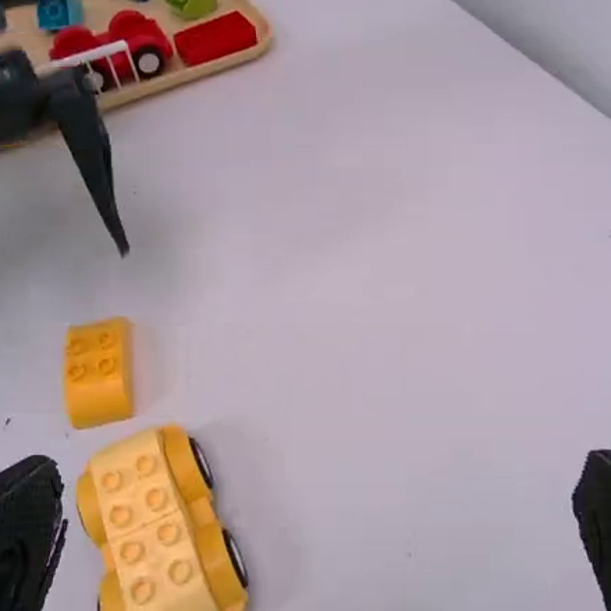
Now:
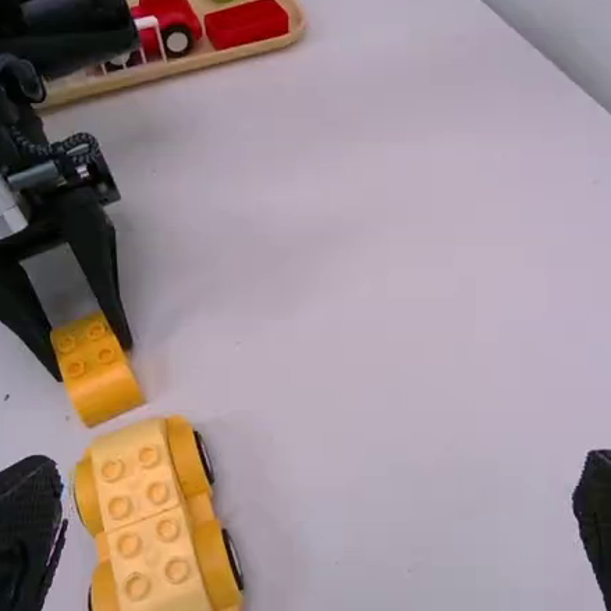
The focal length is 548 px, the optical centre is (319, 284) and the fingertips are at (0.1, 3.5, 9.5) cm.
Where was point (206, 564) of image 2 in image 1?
[209, 565]
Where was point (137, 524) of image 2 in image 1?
[138, 530]
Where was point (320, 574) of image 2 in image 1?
[322, 567]
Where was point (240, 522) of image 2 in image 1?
[240, 523]
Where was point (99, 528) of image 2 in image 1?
[103, 538]
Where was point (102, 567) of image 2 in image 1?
[108, 576]
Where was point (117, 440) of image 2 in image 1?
[115, 451]
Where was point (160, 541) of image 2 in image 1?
[162, 545]
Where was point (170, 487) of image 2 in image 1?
[168, 493]
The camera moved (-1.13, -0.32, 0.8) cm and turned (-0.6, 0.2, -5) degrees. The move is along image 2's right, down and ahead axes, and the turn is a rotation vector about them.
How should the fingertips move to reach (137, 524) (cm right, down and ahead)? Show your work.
In image 1: (138, 530)
Lens distortion: small
Without the rotation = (138, 530) rotated by (0.6, -0.2, 5) degrees = (116, 507)
Shift in x = 116 - 137 = -21 px
Pixels from centre = 116 - 319 = -203 px
Depth = (focal length × move right - pixels from centre × move ahead) / shift = (548 × (-1.13) - (-203) × 0.8) / (-21) = (-619.24 - (-162.4)) / (-21) = -456.84 / (-21) = 21.8 cm
Right of the camera = (x - centre x) × depth / focal length = (137 - 319) × 21.8 / 548 = -7.2 cm
Down from the camera = (y - centre y) × depth / focal length = (524 - 284) × 21.8 / 548 = 9.5 cm
Offset = (right, down, depth) - fingertips = (-7.2, 9.5, 21.8) - (0.1, 3.5, 9.5) = (-7.3, 6.0, 12.3) cm
If I closed now, would that point be between the fingertips? no
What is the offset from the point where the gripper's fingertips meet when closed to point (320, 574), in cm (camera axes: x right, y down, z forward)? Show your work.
In image 1: (322, 567)
Lens distortion: small
Without the rotation = (322, 567) rotated by (0.6, -0.2, 5) degrees = (296, 559)
Shift in x = 296 - 320 = -24 px
Pixels from centre = 296 - 319 = -23 px
Depth = (focal length × move right - pixels from centre × move ahead) / shift = (548 × (-1.13) - (-23) × 0.8) / (-24) = (-619.24 - (-18.4)) / (-24) = -600.84 / (-24) = 25.0 cm
Right of the camera = (x - centre x) × depth / focal length = (320 - 319) × 25.0 / 548 = 0.0 cm
Down from the camera = (y - centre y) × depth / focal length = (574 - 284) × 25.0 / 548 = 13.2 cm
Offset = (right, down, depth) - fingertips = (0.0, 13.2, 25.0) - (0.1, 3.5, 9.5) = (-0.1, 9.7, 15.5) cm
If I closed now, would that point be between the fingertips? no
